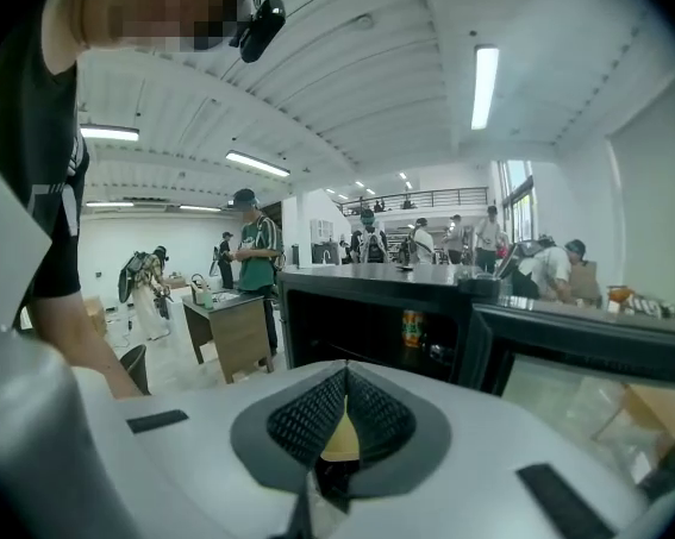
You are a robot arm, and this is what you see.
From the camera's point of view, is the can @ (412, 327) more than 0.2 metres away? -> Yep
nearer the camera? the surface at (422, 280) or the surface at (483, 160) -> The surface at (422, 280)
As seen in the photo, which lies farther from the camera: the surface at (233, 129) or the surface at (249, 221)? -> The surface at (233, 129)
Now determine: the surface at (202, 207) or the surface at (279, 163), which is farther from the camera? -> The surface at (202, 207)
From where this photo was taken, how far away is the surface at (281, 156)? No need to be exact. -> About 2.8 metres
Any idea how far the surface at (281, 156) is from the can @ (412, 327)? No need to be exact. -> About 3.4 metres
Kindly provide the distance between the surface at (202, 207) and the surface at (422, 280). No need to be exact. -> About 6.0 metres
